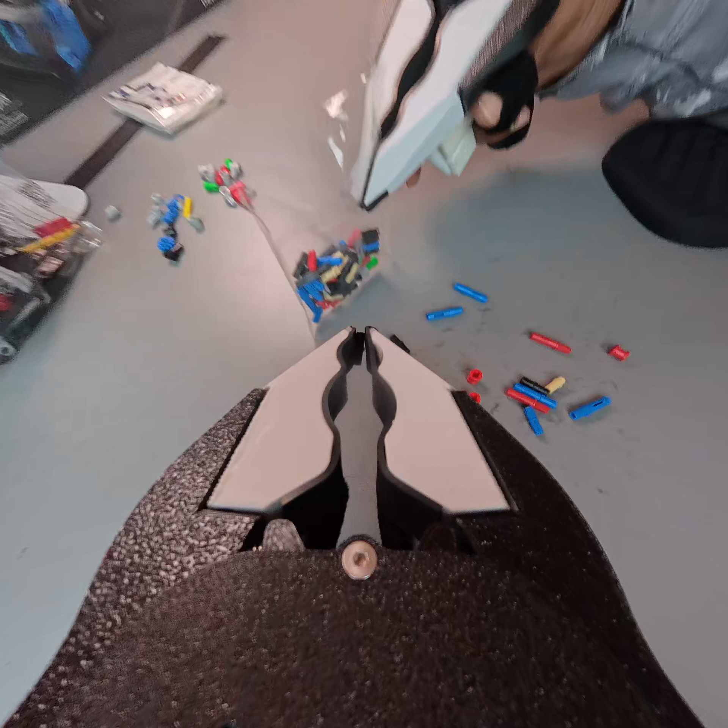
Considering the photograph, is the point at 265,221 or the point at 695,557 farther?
the point at 265,221

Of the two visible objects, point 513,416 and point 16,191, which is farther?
point 16,191

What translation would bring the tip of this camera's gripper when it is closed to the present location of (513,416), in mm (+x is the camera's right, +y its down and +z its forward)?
(88, 46, 27)

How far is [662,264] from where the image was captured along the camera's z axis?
8.52 inches

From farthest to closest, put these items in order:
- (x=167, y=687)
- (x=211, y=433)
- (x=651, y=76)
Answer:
(x=651, y=76), (x=211, y=433), (x=167, y=687)

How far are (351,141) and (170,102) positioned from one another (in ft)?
0.654

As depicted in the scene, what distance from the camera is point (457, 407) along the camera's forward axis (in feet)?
0.296

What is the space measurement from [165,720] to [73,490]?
20.2cm

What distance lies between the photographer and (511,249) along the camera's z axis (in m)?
0.231

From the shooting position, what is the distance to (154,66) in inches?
14.89

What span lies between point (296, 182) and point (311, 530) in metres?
0.278

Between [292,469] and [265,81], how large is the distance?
453 mm

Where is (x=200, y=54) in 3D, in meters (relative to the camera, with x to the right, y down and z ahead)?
(-0.205, -0.389, 0.383)

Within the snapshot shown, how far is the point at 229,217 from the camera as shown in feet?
0.861

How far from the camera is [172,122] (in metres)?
0.307

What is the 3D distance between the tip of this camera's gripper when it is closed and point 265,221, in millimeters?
171

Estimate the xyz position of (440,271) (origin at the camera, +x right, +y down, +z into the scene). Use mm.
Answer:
(57, -68, 226)

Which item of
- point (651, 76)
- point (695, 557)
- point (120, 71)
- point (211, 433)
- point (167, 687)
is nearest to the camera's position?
point (167, 687)

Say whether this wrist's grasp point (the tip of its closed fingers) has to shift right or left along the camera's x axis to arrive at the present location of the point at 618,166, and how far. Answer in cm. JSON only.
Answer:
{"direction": "right", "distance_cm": 20.3}

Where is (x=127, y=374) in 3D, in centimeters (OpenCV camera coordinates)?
(-15.8, 0.7, 20.5)

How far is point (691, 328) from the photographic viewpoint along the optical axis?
0.195 meters

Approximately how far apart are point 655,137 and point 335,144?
26.5cm

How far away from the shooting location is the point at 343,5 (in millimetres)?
416

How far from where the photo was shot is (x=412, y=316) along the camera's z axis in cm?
21.2

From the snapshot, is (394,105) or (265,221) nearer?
(394,105)

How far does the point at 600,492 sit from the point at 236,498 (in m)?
0.183

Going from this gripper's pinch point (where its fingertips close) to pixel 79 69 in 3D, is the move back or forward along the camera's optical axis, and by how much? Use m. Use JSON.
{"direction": "forward", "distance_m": 0.192}
